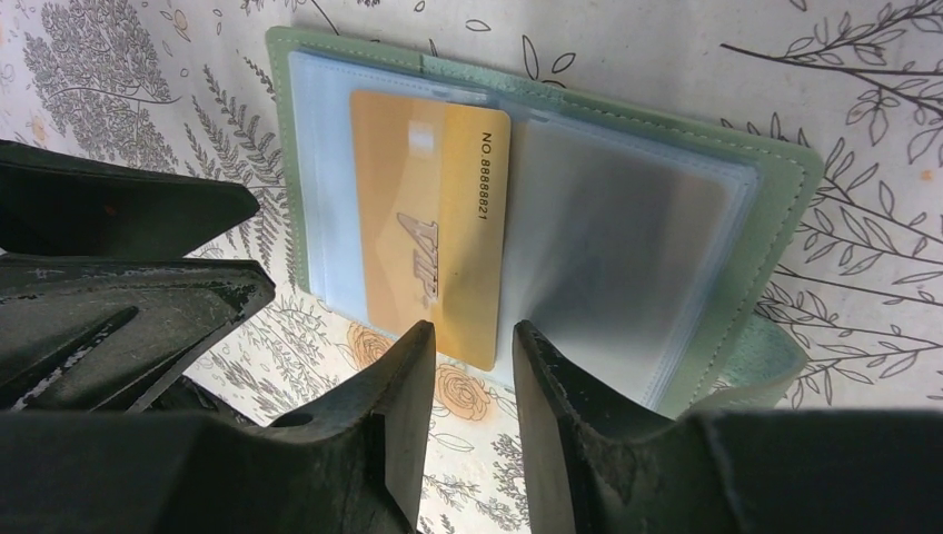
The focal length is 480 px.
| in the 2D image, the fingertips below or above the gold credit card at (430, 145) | Below |
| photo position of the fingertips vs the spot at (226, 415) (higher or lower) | Higher |
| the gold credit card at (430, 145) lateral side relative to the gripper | Left |
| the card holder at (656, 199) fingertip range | 3 inches |
